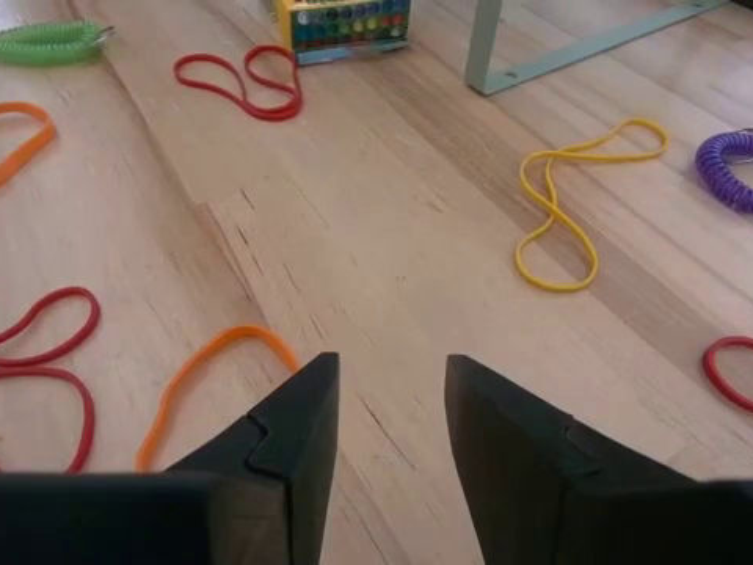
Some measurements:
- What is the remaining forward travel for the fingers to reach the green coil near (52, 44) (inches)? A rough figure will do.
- About 9 in along the axis.
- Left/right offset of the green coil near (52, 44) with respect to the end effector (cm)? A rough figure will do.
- For the green coil near (52, 44): 19 cm left.
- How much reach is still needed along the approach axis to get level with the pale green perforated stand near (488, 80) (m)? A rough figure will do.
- Something like 0.20 m.
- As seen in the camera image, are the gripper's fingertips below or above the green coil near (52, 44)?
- In the camera image, the gripper's fingertips are below the green coil near (52, 44).
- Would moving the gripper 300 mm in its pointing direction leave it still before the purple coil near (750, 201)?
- No
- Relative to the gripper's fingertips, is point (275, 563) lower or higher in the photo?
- In the photo, point (275, 563) appears lower than the gripper's fingertips.
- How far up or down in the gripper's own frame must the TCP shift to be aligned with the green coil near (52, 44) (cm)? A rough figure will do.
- Go 8 cm up.
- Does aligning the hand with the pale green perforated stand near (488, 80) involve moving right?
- Yes
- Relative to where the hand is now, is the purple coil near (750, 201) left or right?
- Right, I think.
